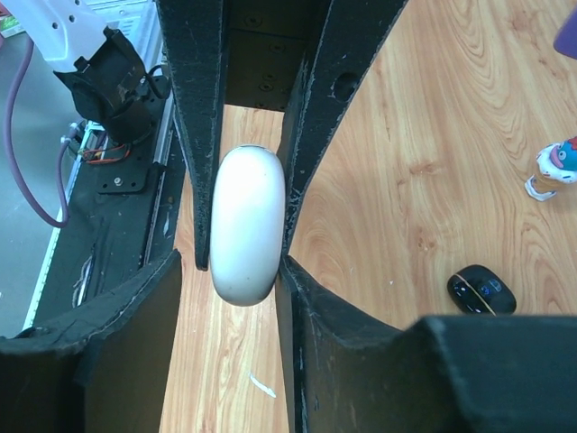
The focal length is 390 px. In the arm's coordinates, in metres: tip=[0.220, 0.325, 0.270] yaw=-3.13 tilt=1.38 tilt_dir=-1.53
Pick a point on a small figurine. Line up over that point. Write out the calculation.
Small figurine: at (563, 167)
Where the gripper would land: (226, 261)
Offset right in the image ~ 0.267 m
Offset up in the image ~ 0.149 m
Image right, in the arm's axes = (cos(yaw), sin(yaw)) = (cos(-3.13), sin(-3.13)) = (-1.000, -0.012)
Image up, in the arm's axes = (-sin(yaw), cos(yaw)) = (0.012, -1.000)
Move = offset right * image right + offset up * image up = 0.267 * (-1.000, -0.012) + 0.149 * (0.012, -1.000) = (-0.265, -0.152) m
Goal = tip + move = (0.220, 0.325) + (-0.265, -0.152) = (-0.045, 0.173) m
Length of the move = sqrt((-0.265)**2 + (-0.152)**2) = 0.305 m
Lined up to begin with (within 0.02 m)? 0.305 >= 0.02, so no
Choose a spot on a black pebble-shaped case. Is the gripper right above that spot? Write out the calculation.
Black pebble-shaped case: at (481, 289)
Where the gripper would land: (226, 261)
Offset right in the image ~ 0.184 m
Offset up in the image ~ 0.051 m, after correcting for the viewing angle (in raw pixels, the point is below the landing spot)
Image right, in the arm's axes = (cos(yaw), sin(yaw)) = (cos(-3.13), sin(-3.13)) = (-1.000, -0.012)
Image up, in the arm's axes = (-sin(yaw), cos(yaw)) = (0.012, -1.000)
Move = offset right * image right + offset up * image up = 0.184 * (-1.000, -0.012) + 0.051 * (0.012, -1.000) = (-0.183, -0.053) m
Goal = tip + move = (0.220, 0.325) + (-0.183, -0.053) = (0.037, 0.272) m
Length of the move = sqrt((-0.183)**2 + (-0.053)**2) = 0.191 m
Lined up (within 0.02 m)? 0.191 >= 0.02, so no
